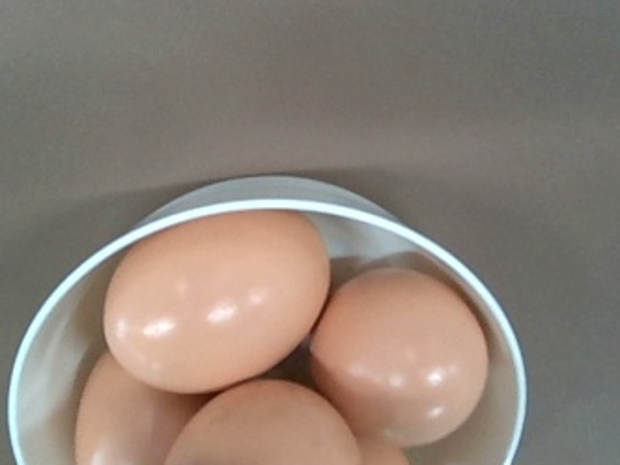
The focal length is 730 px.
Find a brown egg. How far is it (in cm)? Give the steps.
Location: (398, 352)
Edges: (341, 285), (458, 424)
Apparent size = sqrt((458 - 341)**2 + (424 - 285)**2) = 182 px
Physical size ~ 4.1 cm
Distance from the camera = focal length * physical size / apparent size = 730 * 4.1 / 182 = 16.4 cm
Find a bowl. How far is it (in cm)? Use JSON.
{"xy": [465, 464], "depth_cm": 18.1}
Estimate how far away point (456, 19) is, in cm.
17.2
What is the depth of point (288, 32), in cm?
17.0
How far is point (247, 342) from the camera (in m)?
0.152
